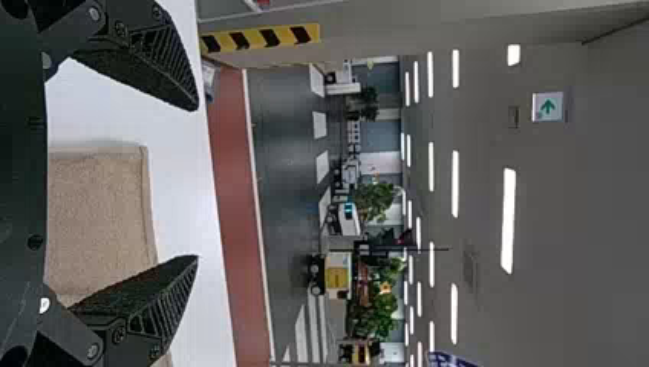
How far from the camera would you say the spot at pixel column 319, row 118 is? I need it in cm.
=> 744
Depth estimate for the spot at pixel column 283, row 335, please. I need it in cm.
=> 390
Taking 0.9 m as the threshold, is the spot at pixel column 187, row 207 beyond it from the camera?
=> no
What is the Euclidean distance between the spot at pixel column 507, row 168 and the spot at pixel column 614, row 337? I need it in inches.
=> 79
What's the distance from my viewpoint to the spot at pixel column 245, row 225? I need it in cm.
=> 293
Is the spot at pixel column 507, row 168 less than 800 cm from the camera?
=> yes
